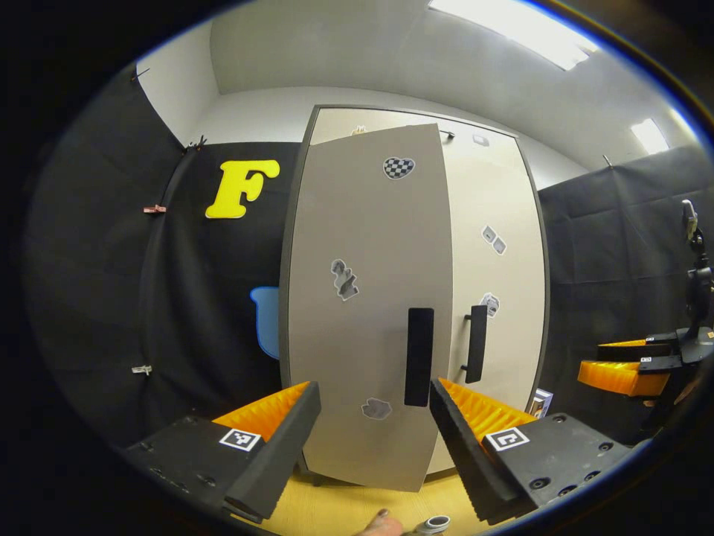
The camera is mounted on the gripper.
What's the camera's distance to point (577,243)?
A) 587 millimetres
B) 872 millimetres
B) 872 millimetres
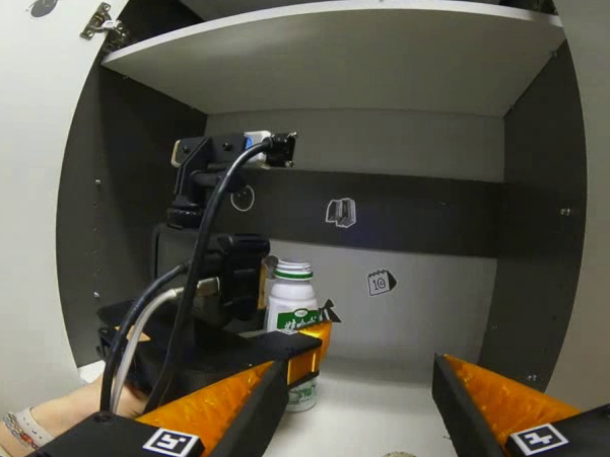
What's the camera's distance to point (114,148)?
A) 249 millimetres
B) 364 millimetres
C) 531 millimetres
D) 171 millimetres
B) 364 millimetres
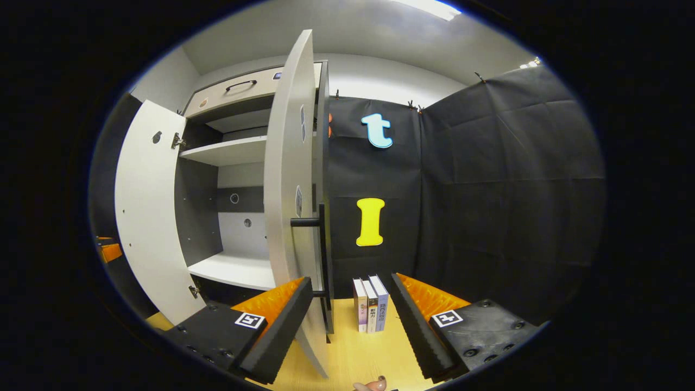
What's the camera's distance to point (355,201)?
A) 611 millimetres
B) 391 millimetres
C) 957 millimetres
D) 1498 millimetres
C) 957 millimetres
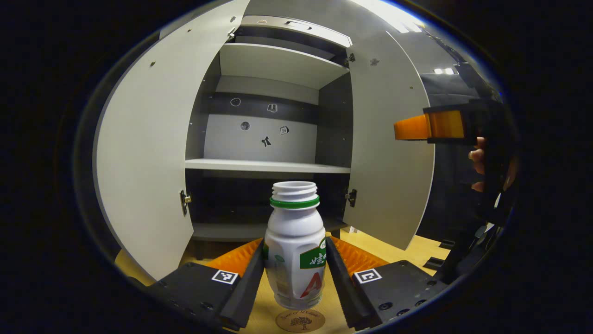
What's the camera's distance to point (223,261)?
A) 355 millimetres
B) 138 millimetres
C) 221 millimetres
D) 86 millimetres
D) 86 millimetres
